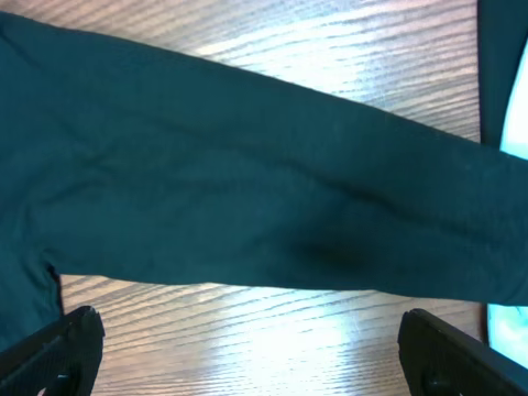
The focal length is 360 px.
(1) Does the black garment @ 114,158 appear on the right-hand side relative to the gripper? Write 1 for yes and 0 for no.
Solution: 0
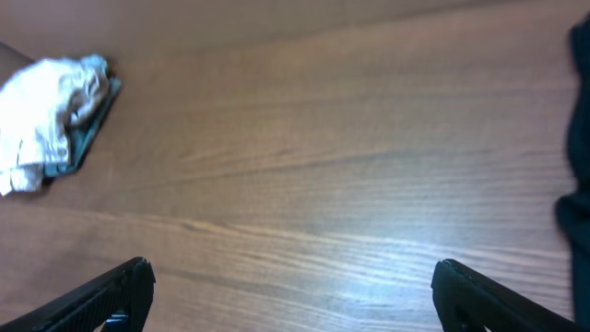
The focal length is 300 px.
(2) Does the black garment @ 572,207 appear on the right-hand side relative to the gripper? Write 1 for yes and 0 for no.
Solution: 1
